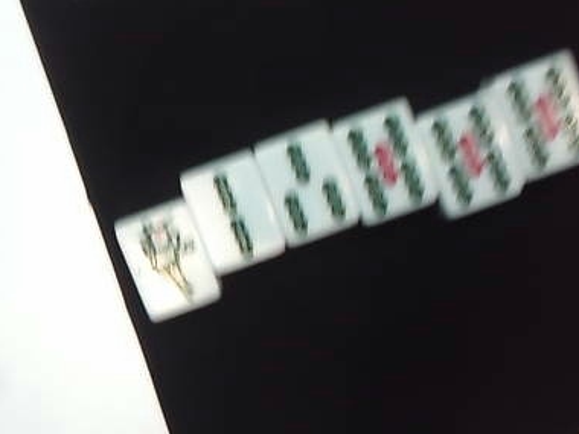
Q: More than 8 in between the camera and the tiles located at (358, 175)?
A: Yes
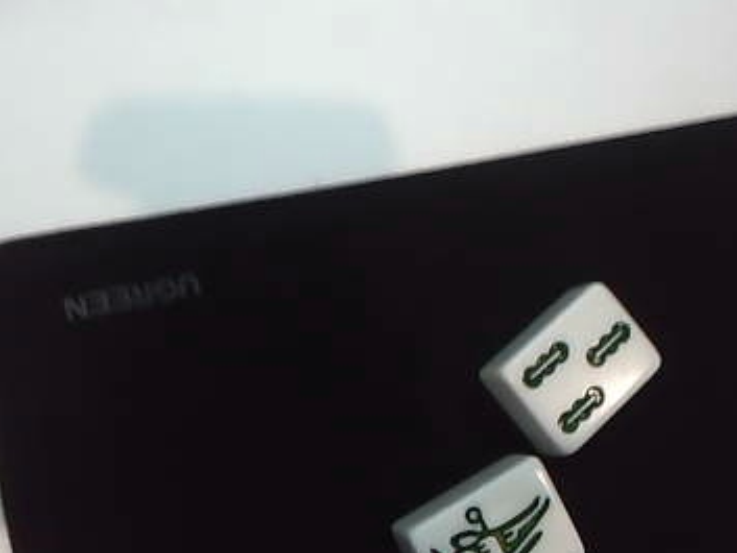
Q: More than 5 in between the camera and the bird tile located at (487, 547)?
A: Yes
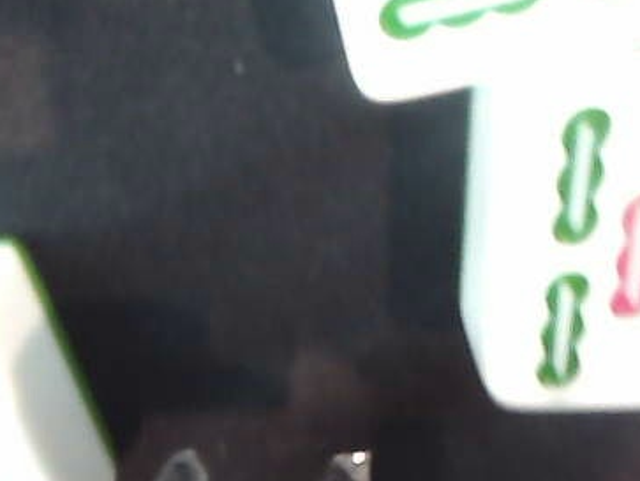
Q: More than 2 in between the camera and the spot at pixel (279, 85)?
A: Yes
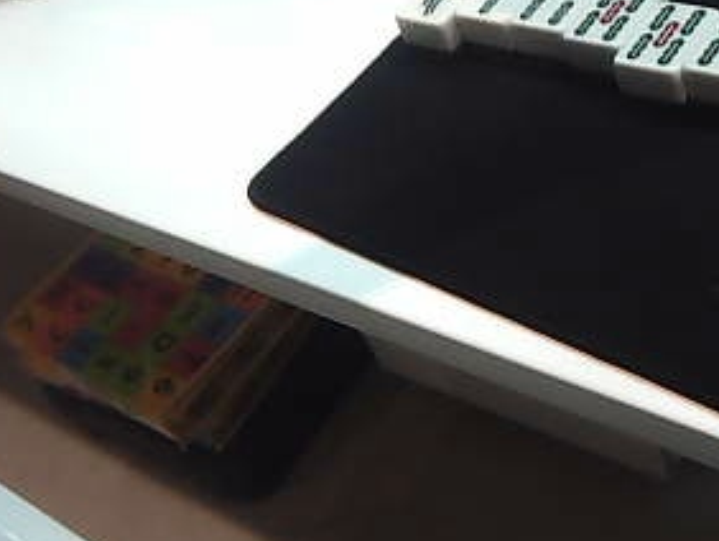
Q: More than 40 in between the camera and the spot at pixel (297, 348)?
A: Yes
